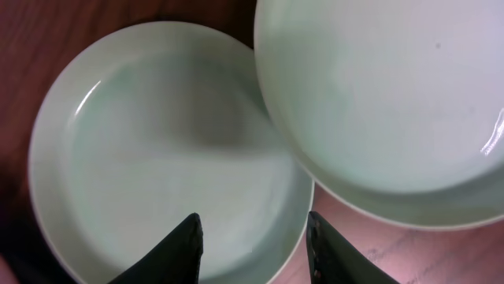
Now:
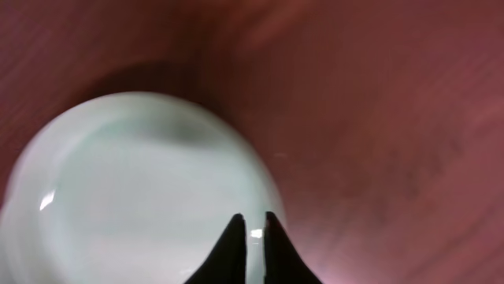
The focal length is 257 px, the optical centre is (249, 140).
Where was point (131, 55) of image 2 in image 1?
out of view
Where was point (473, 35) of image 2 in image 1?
out of view
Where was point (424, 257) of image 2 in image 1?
out of view
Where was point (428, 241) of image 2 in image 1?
out of view
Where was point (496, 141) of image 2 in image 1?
out of view
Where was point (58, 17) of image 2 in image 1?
out of view
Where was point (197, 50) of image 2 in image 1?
out of view
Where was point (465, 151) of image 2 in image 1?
out of view
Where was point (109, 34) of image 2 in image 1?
out of view
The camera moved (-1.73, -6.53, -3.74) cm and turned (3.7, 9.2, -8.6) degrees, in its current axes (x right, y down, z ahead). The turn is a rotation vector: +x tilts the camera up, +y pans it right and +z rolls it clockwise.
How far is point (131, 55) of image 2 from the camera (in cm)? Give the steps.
Match in image 1: out of view, so can't triangulate
Depth ≈ 20.6 cm
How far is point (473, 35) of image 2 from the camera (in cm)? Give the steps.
Match in image 1: out of view, so can't triangulate
Depth ≈ 20.8 cm
